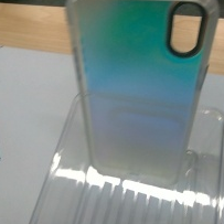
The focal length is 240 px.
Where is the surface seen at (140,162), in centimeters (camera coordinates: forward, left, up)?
(20.3, -2.4, -4.2)

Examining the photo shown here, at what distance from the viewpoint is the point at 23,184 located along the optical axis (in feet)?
0.718

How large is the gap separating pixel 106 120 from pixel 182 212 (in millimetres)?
94

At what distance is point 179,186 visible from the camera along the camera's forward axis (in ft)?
0.658

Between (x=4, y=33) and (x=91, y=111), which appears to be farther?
(x=4, y=33)

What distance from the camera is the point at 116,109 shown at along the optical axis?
0.553 ft

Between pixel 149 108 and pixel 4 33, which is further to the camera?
pixel 4 33

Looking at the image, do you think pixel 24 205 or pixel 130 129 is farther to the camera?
pixel 24 205

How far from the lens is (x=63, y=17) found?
13.73 inches

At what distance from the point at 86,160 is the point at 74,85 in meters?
0.087

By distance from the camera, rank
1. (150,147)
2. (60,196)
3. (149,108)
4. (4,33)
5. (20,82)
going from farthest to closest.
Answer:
(4,33) → (20,82) → (60,196) → (150,147) → (149,108)

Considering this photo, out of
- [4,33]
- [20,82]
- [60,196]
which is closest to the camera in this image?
[60,196]

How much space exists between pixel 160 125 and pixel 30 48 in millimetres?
237

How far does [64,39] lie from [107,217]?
237 millimetres

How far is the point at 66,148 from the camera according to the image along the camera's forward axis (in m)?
0.230

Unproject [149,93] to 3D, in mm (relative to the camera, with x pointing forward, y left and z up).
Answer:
(155, -24, 12)

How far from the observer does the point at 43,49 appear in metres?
0.324

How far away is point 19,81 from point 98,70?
0.163 meters

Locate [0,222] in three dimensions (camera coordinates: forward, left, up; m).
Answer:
(0.206, 0.098, -0.098)

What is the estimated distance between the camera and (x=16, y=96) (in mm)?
267

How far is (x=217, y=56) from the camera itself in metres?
0.281

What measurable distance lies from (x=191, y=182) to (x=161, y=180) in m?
0.024

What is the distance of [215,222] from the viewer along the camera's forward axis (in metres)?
0.185
